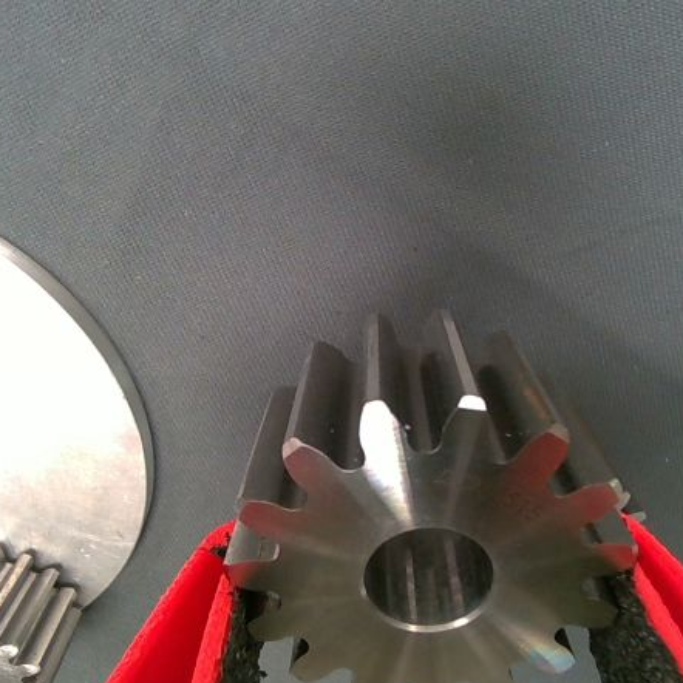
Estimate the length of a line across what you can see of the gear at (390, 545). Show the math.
Real span ≈ 4.5 cm
Opposite edges: (269, 639), (559, 417)
Span in the image = √((559 - 269)² + (639 - 417)²) = 365 px
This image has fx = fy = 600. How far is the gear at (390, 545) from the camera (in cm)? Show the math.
Depth = focal length · real span / span in the image = 600 · 4.5 / 365 = 7.4 cm
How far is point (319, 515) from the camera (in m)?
0.069
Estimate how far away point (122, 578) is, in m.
0.173
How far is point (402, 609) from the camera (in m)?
0.076
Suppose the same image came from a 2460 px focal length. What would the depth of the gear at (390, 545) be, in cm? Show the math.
Depth = focal length · real span / span in the image = 2460 · 4.5 / 365 = 30.3 cm
